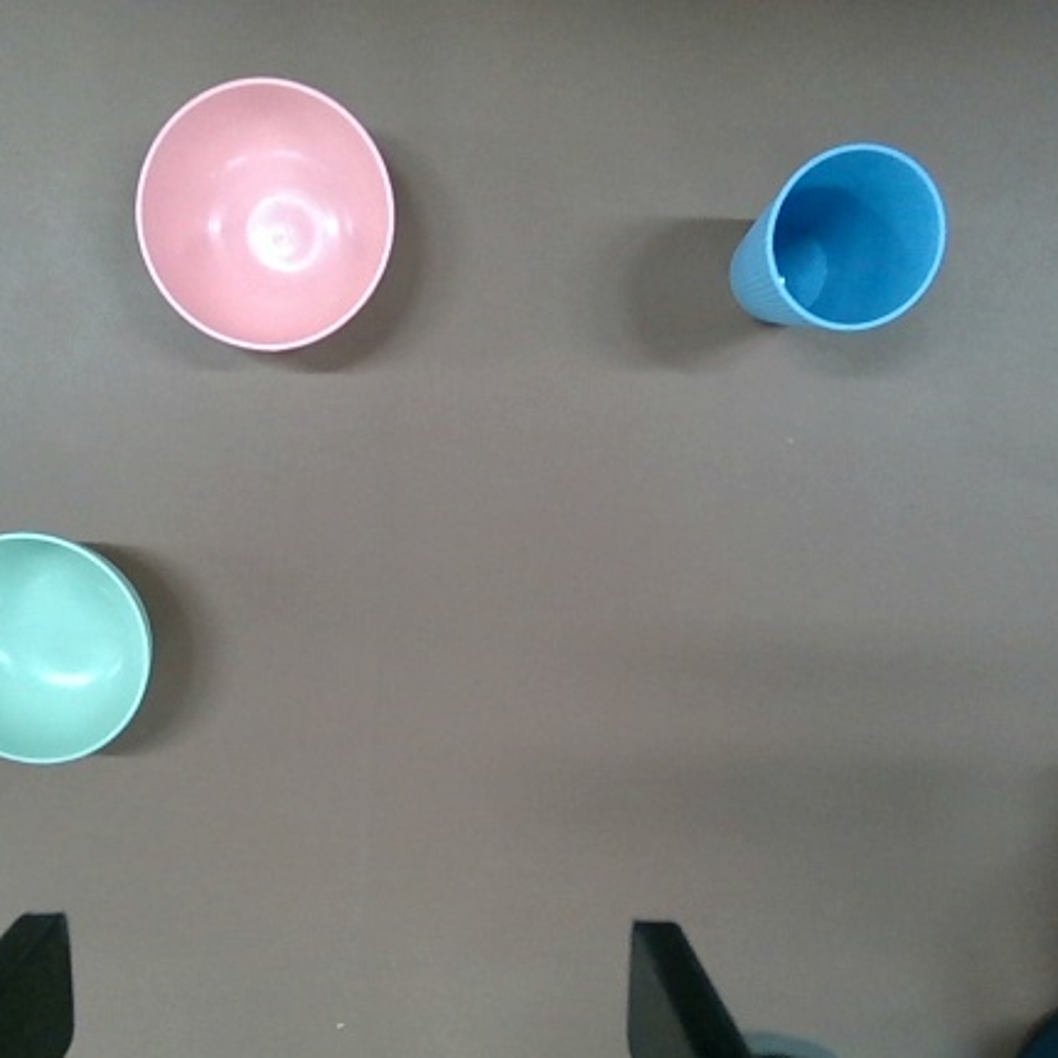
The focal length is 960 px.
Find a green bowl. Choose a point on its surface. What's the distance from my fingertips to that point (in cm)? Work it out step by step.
Where the fingertips would meet: at (359, 941), depth ≈ 16.4 cm
Green bowl: at (35, 638), depth ≈ 58.6 cm
Forward = object depth − fingertip depth = 58.6 − 16.4 = 42.2 cm
Right of the fingertips ≈ -22.8 cm
Down from the fingertips ≈ -3.3 cm
Distance = √(forward² + right² + down²) = √(42.2² + (-22.8)² + (-3.3)²) = 48.1 cm
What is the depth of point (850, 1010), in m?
0.619
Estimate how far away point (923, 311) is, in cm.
54.3
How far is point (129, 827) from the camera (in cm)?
61.4
